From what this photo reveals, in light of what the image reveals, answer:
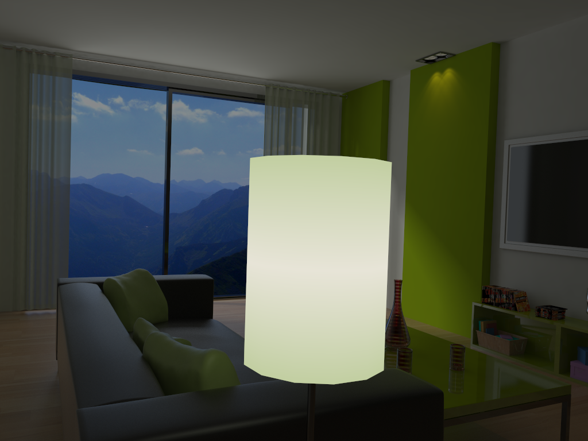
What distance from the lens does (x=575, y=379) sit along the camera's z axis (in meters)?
3.50

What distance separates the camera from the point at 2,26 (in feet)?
14.7

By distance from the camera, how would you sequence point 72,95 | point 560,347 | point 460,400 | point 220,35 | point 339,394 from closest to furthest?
1. point 339,394
2. point 460,400
3. point 560,347
4. point 220,35
5. point 72,95

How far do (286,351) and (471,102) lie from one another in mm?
4298

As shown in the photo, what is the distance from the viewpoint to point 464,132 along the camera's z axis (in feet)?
15.5

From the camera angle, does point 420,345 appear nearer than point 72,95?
Yes

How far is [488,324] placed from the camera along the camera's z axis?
429 centimetres

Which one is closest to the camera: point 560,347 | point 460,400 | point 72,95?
point 460,400

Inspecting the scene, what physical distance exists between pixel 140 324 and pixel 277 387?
2.82ft

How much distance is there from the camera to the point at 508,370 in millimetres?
2614

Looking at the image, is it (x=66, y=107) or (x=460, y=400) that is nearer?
(x=460, y=400)

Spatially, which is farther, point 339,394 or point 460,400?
point 460,400

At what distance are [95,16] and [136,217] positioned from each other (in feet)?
25.8

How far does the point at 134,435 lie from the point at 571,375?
3.37m

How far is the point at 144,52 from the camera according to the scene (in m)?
5.11

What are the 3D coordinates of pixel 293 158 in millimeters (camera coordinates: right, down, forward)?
(0, -108, 882)

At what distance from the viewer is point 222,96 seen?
6.00m

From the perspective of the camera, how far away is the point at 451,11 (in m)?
3.79

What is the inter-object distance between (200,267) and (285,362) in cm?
1144

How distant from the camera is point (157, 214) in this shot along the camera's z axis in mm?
11776

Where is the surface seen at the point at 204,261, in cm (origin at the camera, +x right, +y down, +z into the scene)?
(-214, 98, 1210)

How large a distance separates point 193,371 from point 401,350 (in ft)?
4.45

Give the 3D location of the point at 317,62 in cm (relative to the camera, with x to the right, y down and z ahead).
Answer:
(25, -163, 525)
